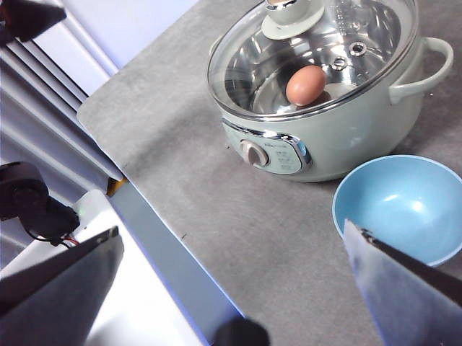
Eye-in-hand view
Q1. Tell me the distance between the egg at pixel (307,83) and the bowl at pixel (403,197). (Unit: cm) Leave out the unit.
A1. 17.5

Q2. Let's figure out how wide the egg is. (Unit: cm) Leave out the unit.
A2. 5.5

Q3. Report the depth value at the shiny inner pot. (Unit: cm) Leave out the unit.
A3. 41.8

